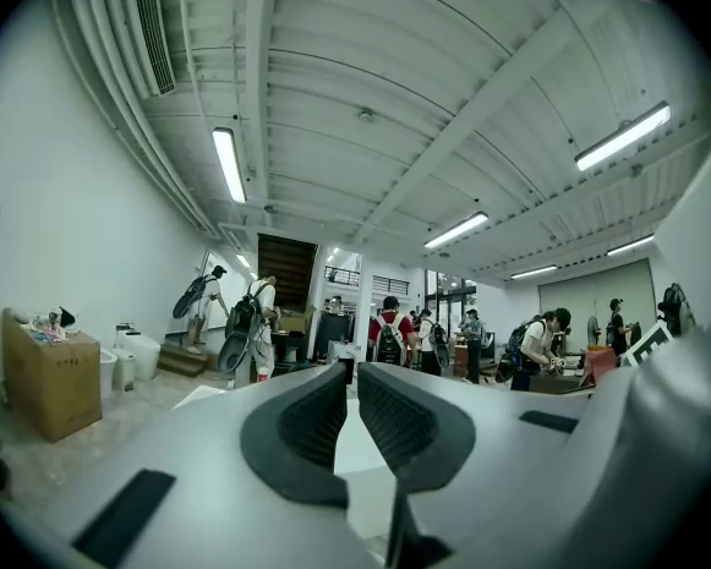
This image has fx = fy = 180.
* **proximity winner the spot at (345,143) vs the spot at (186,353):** The spot at (345,143).
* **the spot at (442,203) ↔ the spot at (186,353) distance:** 450 cm.
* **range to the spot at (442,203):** 231 cm.
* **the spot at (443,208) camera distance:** 241 cm.
